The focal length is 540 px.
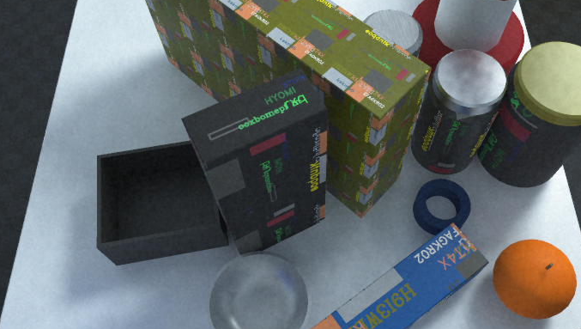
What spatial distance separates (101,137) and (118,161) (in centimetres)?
7.2

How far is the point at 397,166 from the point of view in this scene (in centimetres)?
48.8

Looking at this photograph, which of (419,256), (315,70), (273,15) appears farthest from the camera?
(419,256)

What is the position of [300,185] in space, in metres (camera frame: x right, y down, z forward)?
(0.008, 0.017, 0.420)

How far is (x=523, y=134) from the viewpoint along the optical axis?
44.3 centimetres

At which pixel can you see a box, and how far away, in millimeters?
[265, 159], 358 millimeters

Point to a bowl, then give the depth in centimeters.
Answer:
[258,304], 47.4 centimeters

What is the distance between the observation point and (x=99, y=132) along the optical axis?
568 millimetres

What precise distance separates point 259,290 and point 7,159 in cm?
120.6

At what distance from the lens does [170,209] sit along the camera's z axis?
52.1 cm

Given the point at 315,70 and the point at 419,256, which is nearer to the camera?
the point at 315,70

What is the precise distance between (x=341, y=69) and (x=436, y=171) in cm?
19.5

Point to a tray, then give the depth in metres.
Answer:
(155, 204), 0.524 metres

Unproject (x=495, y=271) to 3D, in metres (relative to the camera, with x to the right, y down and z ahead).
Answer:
(0.173, 0.090, 0.447)

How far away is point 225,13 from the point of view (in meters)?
0.413

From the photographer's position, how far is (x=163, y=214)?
20.44 inches

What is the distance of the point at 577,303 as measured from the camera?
0.464 metres

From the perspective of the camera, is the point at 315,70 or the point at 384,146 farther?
the point at 384,146

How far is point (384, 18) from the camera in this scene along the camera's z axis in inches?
17.68

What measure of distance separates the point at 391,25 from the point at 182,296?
0.977ft
